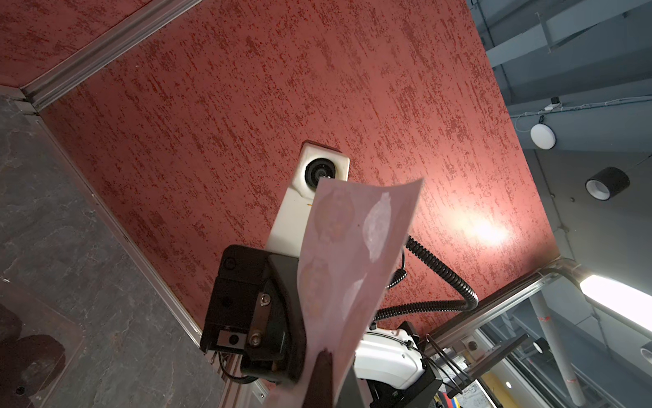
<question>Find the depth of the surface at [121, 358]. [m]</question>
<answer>~0.480 m.</answer>
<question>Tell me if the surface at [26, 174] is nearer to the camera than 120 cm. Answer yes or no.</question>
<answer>Yes.</answer>
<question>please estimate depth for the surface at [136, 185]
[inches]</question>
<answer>~27.0 in.</answer>
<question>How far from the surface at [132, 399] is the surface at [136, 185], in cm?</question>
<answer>~43.1 cm.</answer>
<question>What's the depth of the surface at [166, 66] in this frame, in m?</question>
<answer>~0.640 m.</answer>
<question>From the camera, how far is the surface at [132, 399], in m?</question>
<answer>~0.461 m.</answer>
